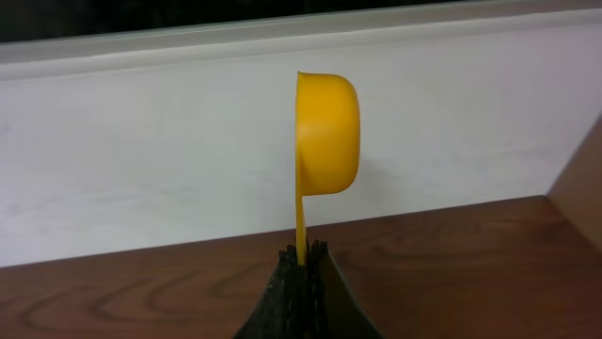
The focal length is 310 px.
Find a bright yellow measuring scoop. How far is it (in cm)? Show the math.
Position in the image: (326, 97)
Opposite edges: (295, 169), (356, 169)
Apparent span = 356 − 295 = 61 px
Physical span ≈ 2.2 cm
Distance = focal length × physical span ÷ apparent span = 310 × 2.2 ÷ 61 = 11.2 cm
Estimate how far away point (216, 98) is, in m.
0.41
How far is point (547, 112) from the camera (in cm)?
49.6
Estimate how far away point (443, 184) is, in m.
0.58
